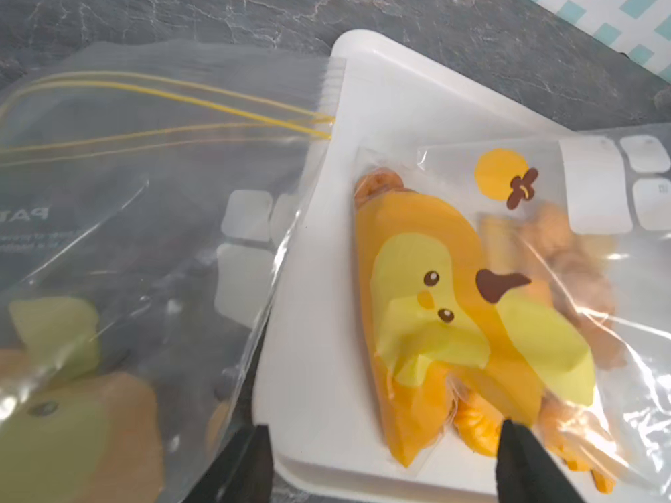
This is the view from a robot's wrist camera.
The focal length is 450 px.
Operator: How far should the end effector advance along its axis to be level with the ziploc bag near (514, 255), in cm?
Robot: 11 cm
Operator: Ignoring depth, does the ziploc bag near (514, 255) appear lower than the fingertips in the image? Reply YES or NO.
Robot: NO
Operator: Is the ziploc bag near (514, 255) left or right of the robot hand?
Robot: Right
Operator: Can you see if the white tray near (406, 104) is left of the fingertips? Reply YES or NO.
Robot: NO
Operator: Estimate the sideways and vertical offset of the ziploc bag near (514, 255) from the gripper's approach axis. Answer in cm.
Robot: Right: 6 cm, down: 3 cm
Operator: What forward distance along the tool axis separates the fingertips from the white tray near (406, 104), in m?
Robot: 0.26 m
